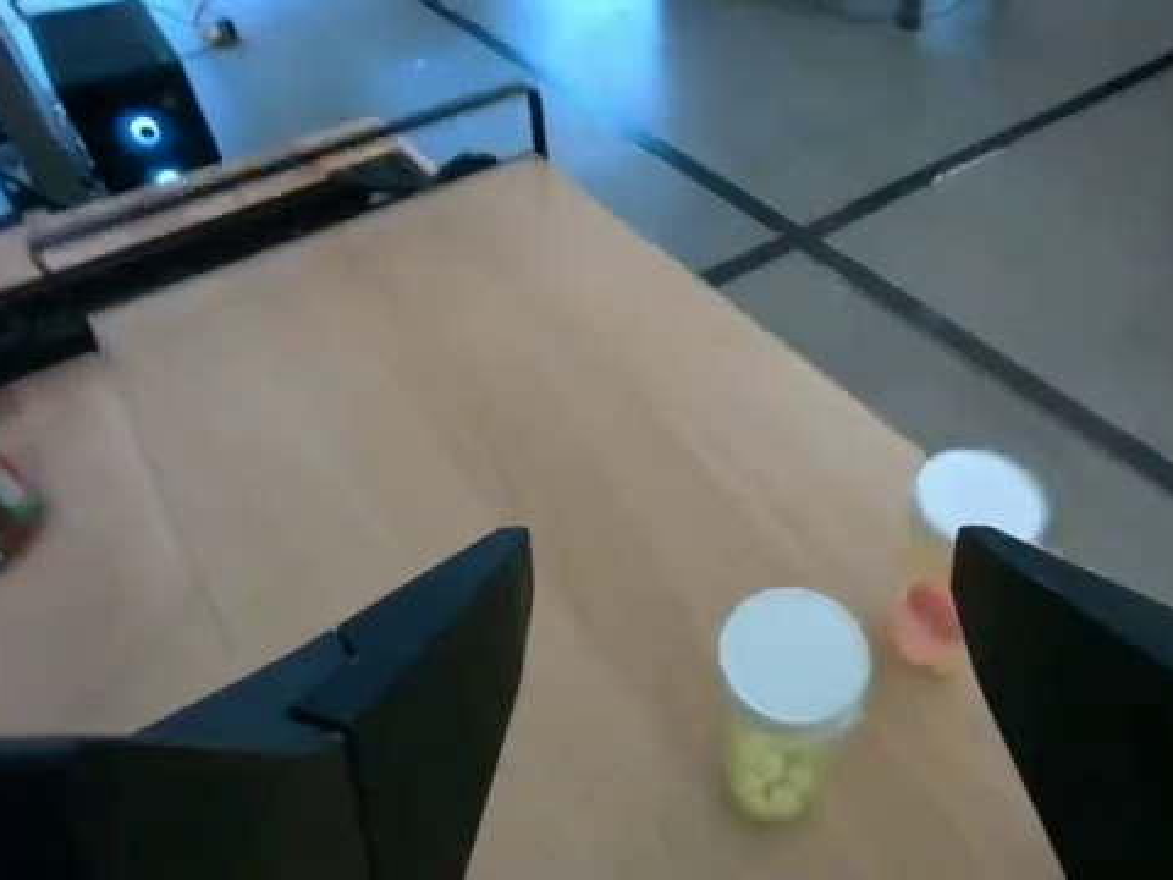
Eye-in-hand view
Query: Teleop here, how wide is the yellow medicine bottle at (792, 639) so I can set the jaws?
Result: 2.2 cm.
Query: depth of the yellow medicine bottle at (792, 639)
Result: 14.0 cm.
